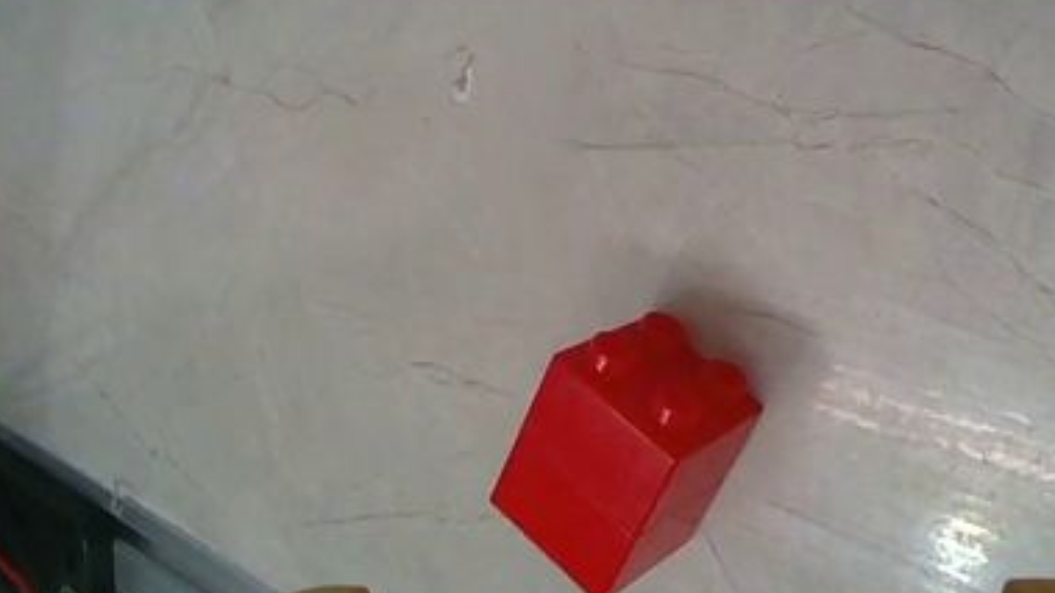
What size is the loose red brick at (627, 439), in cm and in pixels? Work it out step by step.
True size ~ 4.9 cm
Opposite edges: (543, 552), (697, 347)
Size in pixels = sqrt((697 - 543)**2 + (552 - 347)**2) = 256 px
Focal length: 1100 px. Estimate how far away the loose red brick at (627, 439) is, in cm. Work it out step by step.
Depth = focal length * true size / size in pixels = 1100 * 4.9 / 256 = 21.1 cm
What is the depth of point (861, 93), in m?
0.193
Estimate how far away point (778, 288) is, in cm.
20.9
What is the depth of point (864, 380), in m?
0.202
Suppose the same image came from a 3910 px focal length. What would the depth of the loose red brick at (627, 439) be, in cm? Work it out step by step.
Depth = focal length * true size / size in pixels = 3910 * 4.9 / 256 = 74.8 cm
